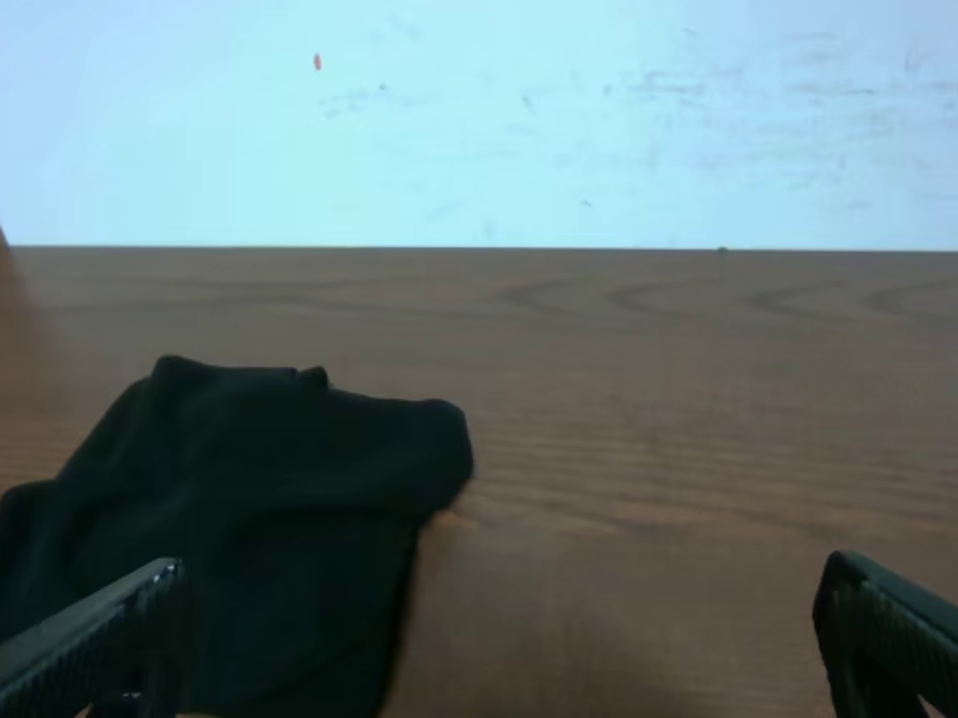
the black fabric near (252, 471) fingertip range = 8.8 inches
